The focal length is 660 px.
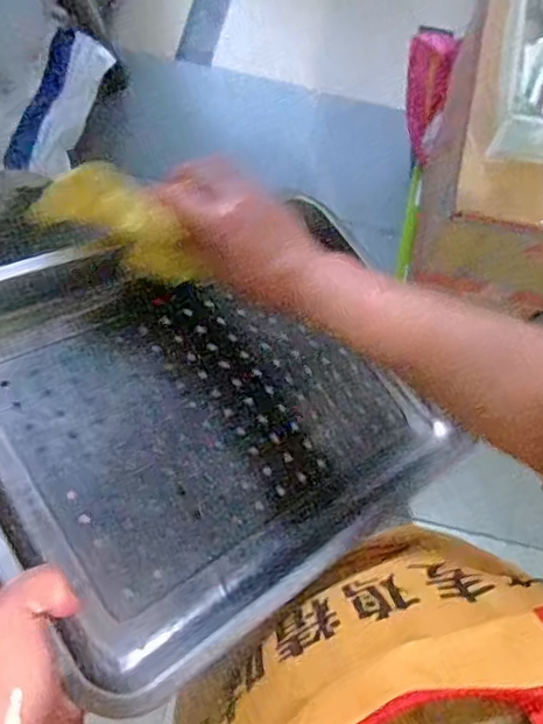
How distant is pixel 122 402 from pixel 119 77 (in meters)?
1.069

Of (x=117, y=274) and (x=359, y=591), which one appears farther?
(x=117, y=274)

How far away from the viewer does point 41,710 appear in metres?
0.347

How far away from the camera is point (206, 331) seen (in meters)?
0.558

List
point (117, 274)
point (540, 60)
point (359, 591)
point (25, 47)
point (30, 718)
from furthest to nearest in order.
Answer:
point (25, 47) > point (540, 60) > point (117, 274) > point (359, 591) > point (30, 718)

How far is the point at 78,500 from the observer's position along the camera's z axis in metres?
0.452

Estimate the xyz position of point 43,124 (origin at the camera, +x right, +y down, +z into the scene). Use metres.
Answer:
(-0.434, -0.458, 1.265)

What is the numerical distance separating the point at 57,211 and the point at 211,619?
0.310 metres

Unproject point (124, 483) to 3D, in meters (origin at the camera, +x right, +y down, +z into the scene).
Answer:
(-0.101, 0.084, 0.473)

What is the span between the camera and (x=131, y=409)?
0.506m

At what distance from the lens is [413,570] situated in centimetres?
43.1

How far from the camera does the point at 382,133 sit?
5.231ft

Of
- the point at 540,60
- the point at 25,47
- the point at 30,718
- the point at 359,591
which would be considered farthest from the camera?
the point at 25,47

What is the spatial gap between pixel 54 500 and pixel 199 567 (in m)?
0.107

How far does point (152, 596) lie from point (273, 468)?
0.132 meters

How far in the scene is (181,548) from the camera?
18.33 inches

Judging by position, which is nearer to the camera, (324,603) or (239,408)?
(324,603)

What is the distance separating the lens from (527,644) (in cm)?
28.4

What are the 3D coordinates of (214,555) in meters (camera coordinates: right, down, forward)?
(-0.038, 0.134, 0.471)

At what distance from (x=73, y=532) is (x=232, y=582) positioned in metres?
0.111

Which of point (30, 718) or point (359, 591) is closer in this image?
point (30, 718)

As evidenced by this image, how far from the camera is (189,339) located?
55.0 cm
